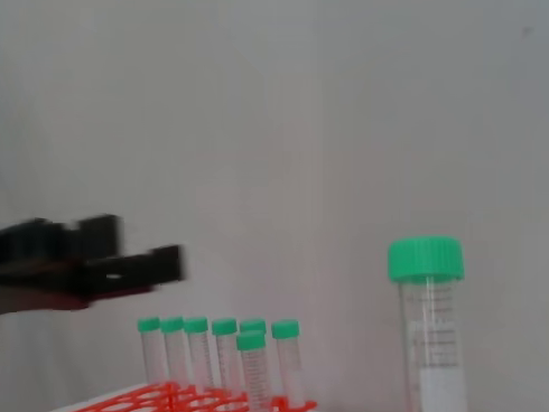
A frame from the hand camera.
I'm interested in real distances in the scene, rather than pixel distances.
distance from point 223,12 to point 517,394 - 19 inches
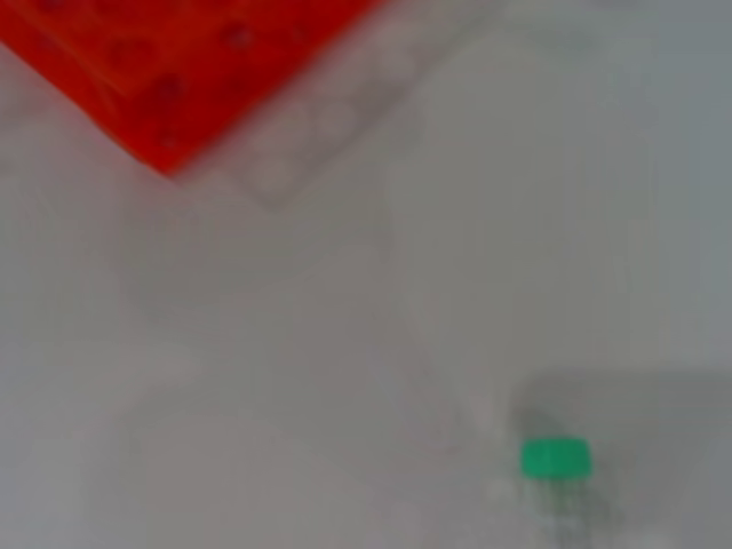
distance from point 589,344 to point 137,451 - 7 inches
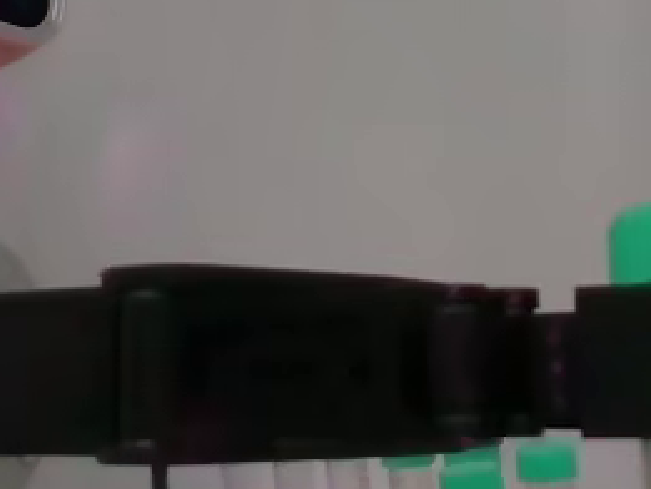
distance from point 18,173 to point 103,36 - 6 inches
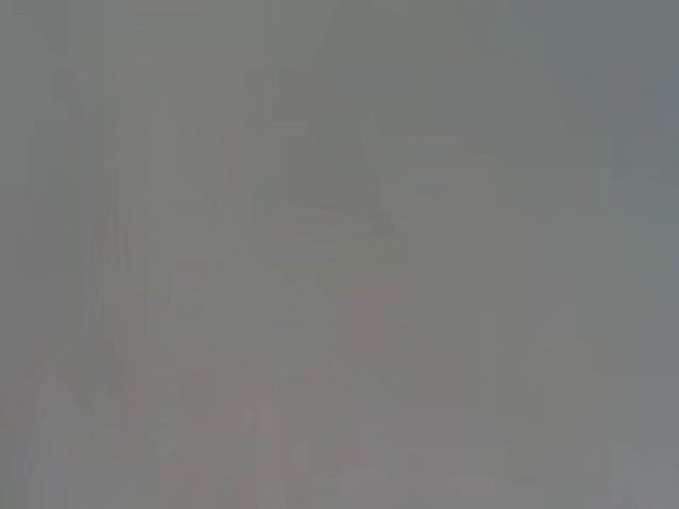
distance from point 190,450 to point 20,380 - 6 inches
